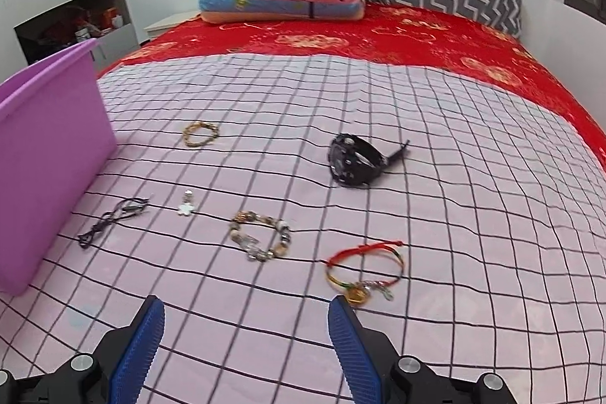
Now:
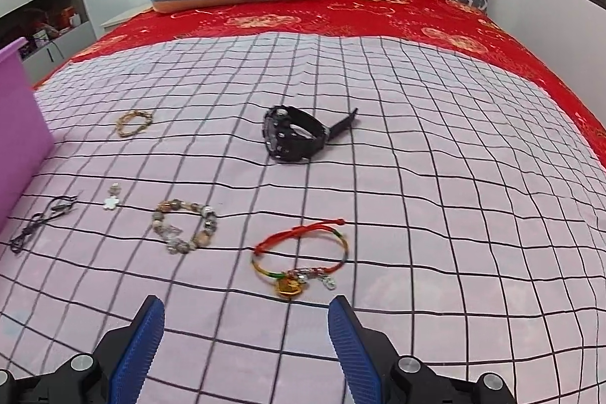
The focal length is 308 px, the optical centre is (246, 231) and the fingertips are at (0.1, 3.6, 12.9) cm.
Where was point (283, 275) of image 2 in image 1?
[352, 286]
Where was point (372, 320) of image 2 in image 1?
[419, 328]
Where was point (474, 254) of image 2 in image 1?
[503, 277]
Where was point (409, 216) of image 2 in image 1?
[452, 242]
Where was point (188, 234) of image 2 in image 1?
[265, 244]
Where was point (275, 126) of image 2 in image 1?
[343, 153]
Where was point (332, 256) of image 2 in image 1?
[391, 272]
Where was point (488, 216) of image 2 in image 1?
[516, 245]
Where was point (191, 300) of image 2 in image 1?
[271, 303]
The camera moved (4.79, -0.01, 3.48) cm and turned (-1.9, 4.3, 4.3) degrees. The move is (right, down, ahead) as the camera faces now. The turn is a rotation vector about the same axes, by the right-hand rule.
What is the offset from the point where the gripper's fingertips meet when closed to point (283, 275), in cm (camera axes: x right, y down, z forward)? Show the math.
Match in image 1: (352, 286)
Lens distortion: too large to triangulate
Estimated depth: about 21.8 cm
Right of the camera = (x - centre x) * depth / focal length = (283 - 246) * 21.8 / 308 = 2.6 cm
Down from the camera = (y - centre y) * depth / focal length = (275 - 231) * 21.8 / 308 = 3.1 cm
From the fingertips = (right, down, depth) - fingertips = (2.6, 3.1, 21.8) - (0.1, 3.6, 12.9) = (2.5, -0.5, 8.9) cm
If I closed now, would that point be between the fingertips? no
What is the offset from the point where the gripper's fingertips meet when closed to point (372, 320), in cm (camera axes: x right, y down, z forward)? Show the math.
Match in image 1: (419, 328)
Lens distortion: too large to triangulate
Estimated depth: about 20.0 cm
Right of the camera: about 9.0 cm
Down from the camera: about 6.4 cm
From the fingertips = (right, down, depth) - fingertips = (9.0, 6.4, 20.0) - (0.1, 3.6, 12.9) = (8.9, 2.8, 7.1) cm
If I closed now, would that point be between the fingertips? no
